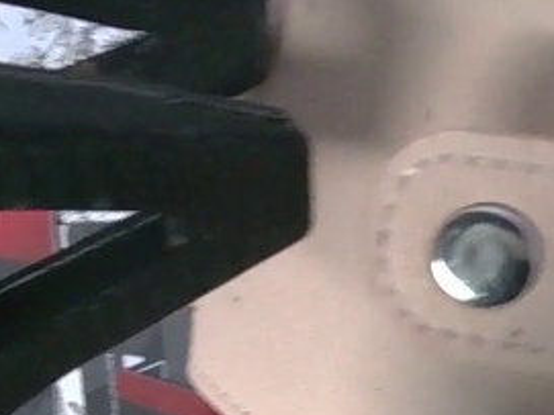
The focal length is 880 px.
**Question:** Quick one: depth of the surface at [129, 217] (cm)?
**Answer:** 9.8 cm

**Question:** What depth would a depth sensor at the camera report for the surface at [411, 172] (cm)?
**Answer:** 8.3 cm

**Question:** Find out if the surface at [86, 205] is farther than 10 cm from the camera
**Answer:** nope

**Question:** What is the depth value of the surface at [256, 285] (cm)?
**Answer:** 12.6 cm

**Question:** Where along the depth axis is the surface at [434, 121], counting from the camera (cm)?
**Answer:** 10.0 cm

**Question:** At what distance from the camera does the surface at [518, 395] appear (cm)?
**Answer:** 9.7 cm

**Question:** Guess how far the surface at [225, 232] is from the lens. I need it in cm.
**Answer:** 9.3 cm

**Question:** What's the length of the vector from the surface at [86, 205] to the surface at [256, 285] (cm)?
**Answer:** 4.5 cm

